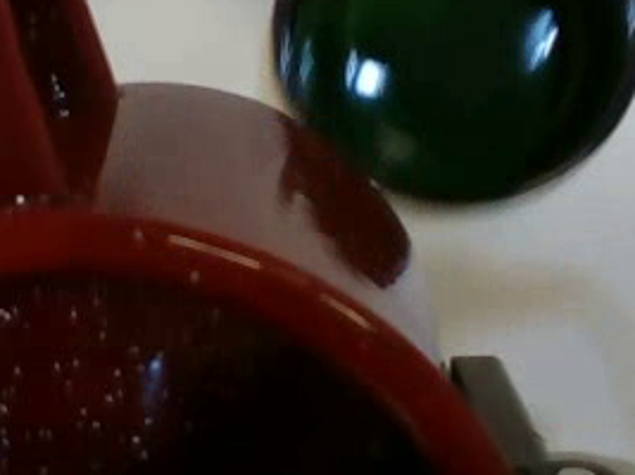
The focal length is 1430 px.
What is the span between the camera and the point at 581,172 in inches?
17.27

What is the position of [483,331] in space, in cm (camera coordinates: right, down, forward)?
(5.0, 2.8, 44.3)

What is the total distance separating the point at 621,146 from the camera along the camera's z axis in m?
0.438

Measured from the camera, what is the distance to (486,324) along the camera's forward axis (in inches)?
17.44

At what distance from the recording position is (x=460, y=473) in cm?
13.0

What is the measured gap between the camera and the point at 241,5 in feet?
1.463

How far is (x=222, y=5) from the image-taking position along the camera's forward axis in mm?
447

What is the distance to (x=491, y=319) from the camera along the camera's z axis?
443 mm

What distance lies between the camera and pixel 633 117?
1.434 feet

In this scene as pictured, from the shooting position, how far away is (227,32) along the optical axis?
0.447 meters
